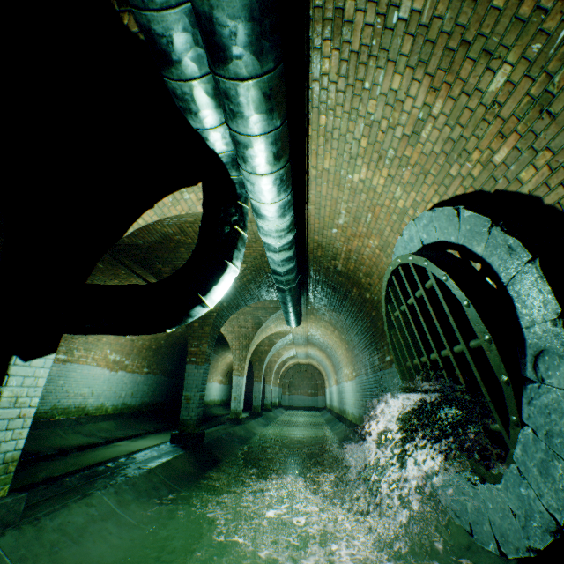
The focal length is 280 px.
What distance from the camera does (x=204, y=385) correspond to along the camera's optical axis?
24.3ft

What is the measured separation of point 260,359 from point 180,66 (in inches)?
625

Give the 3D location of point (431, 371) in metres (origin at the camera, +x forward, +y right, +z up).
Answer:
(3.44, 1.82, -1.09)

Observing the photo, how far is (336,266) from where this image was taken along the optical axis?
22.6 feet

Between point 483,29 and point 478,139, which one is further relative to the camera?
point 478,139

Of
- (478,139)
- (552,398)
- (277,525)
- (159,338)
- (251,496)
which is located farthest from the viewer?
(159,338)

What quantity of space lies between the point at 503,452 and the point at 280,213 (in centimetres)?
341

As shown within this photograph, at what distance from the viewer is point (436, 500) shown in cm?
361

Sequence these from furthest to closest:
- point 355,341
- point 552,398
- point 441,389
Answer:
point 355,341
point 441,389
point 552,398

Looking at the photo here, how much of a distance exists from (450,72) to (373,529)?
4.94 meters

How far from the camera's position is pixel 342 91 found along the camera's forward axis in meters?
3.08

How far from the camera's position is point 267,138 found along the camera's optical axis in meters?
2.67

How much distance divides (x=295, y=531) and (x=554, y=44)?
534 cm

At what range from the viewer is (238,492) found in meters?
5.06

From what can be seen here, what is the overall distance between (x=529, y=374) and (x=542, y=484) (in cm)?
71

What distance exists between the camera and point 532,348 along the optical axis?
1.98 metres

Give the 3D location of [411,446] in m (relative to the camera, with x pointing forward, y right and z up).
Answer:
(5.11, 2.34, -2.98)

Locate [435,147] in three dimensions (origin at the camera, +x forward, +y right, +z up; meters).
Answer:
(2.91, 1.59, 1.39)

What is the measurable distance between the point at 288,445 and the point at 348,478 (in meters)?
4.83

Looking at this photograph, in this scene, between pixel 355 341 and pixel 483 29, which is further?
pixel 355 341

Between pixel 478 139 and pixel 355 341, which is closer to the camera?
pixel 478 139

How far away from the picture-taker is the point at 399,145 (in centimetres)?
323

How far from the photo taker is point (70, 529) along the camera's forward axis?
2.76 metres
